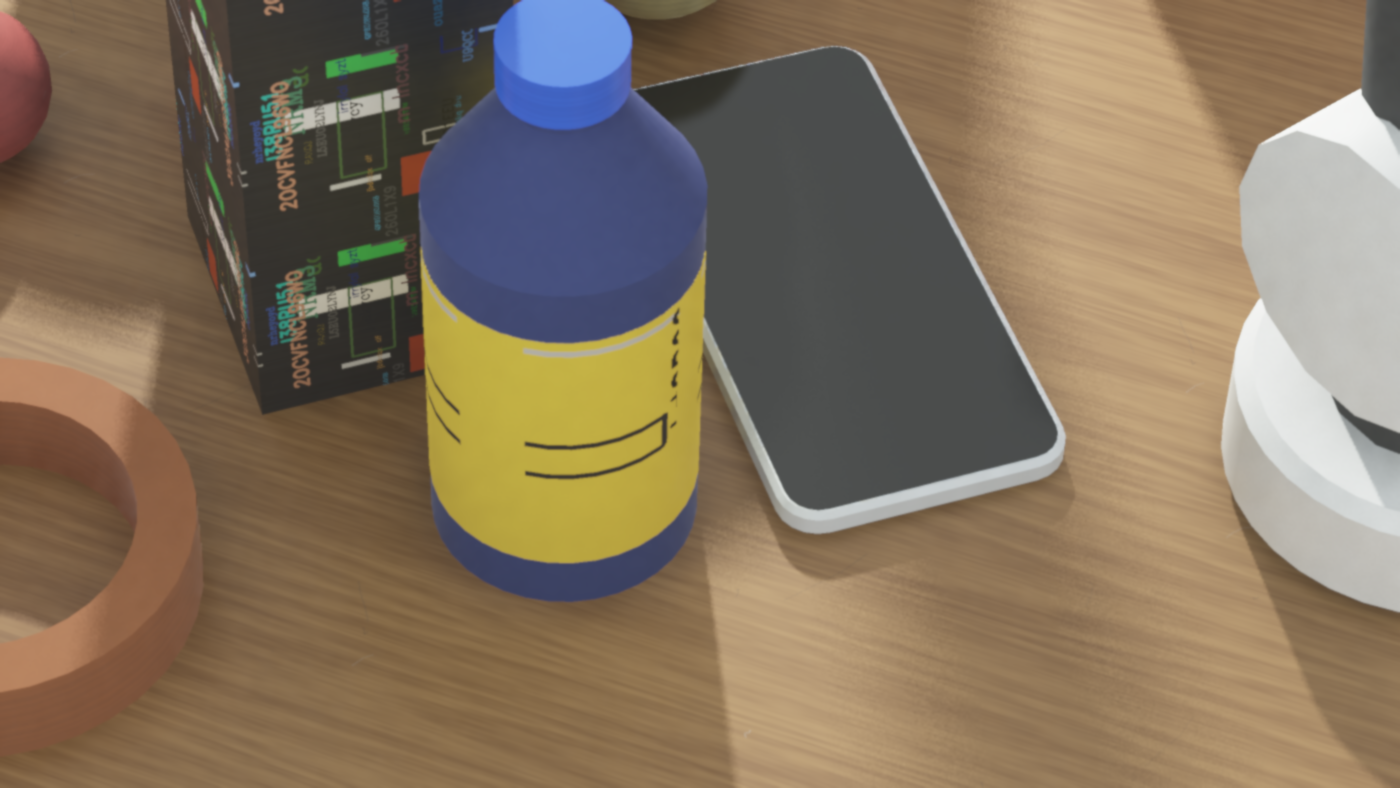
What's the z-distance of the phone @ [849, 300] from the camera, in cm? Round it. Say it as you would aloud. one hundred five centimetres
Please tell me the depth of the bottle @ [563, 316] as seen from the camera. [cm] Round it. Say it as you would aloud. ninety-two centimetres
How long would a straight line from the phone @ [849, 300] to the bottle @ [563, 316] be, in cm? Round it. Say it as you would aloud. fifteen centimetres
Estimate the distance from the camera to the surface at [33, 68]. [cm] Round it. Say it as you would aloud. one hundred six centimetres
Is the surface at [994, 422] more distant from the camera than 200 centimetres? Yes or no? no
